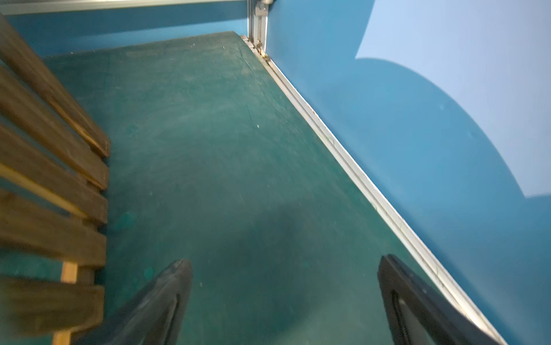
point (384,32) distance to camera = 0.221m.
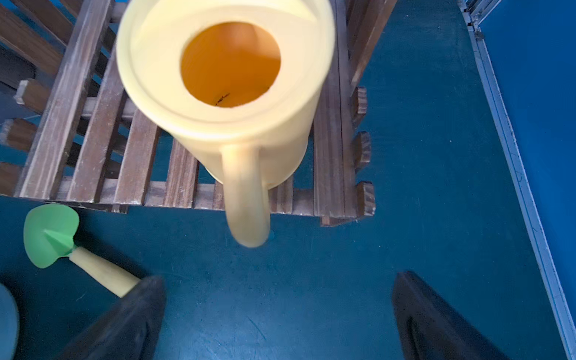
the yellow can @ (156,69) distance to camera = 0.091m.
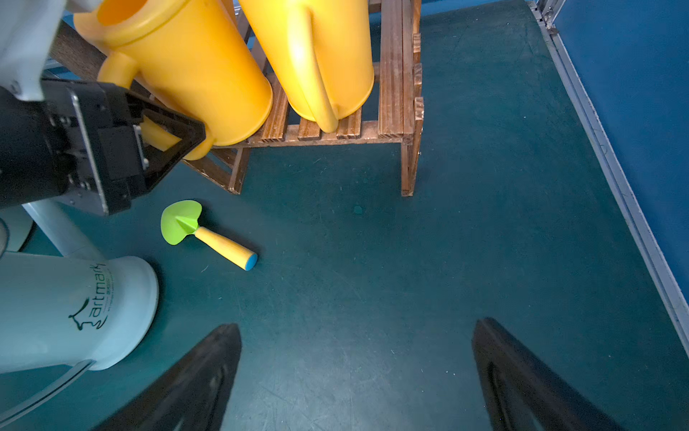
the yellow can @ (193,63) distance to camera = 0.181m.
